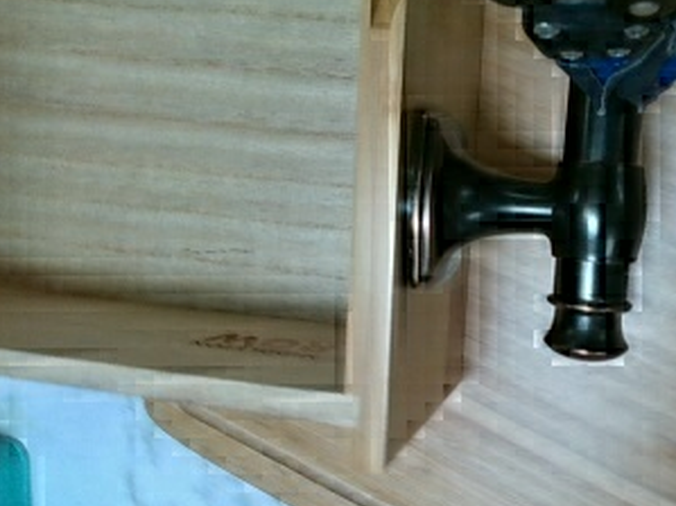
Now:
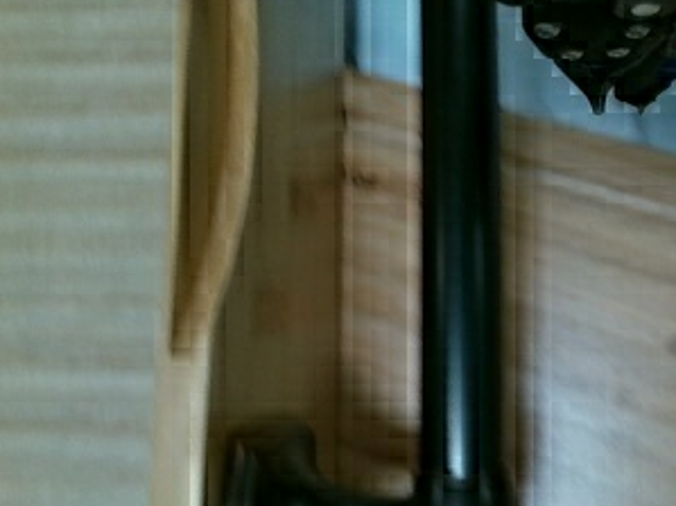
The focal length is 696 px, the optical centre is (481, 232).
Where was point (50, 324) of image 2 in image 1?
[226, 47]
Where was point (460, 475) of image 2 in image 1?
[598, 159]
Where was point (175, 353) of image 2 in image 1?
[375, 26]
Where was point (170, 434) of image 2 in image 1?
[372, 100]
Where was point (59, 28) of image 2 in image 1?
out of view
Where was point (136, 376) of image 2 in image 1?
[304, 95]
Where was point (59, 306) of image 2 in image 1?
[233, 31]
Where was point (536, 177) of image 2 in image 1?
out of view
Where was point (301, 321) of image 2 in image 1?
[457, 40]
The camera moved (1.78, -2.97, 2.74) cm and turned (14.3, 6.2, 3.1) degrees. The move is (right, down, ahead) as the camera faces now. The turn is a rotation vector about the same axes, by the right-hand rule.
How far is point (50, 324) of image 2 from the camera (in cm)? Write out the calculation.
In image 1: (226, 47)
Lens distortion: small
Corrected for the turn = (226, 47) rotated by (-14.3, -6.2, -3.1) degrees = (141, 237)
Parallax in x = 141 − 50 = 91 px
Pixels from centre = 141 − 481 = -340 px
Depth = (focal length × move right − pixels from centre × move ahead) / parallax = (696 × 1.78 − (-340) × 2.74) / 91 = (1238.88 − (-931.6)) / 91 = 2170.48 / 91 = 23.9 cm
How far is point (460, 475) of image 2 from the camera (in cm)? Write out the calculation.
In image 1: (598, 159)
Lens distortion: small
Corrected for the turn = (598, 159) rotated by (-14.3, -6.2, -3.1) degrees = (522, 329)
Parallax in y = 329 − 475 = -146 px
Pixels from centre = 329 − 232 = 97 px
Depth = (focal length × move down − pixels from centre × move ahead) / parallax = (696 × (-2.97) − 97 × 2.74) / (-146) = (-2067.12 − 265.78) / (-146) = -2332.9 / (-146) = 16.0 cm
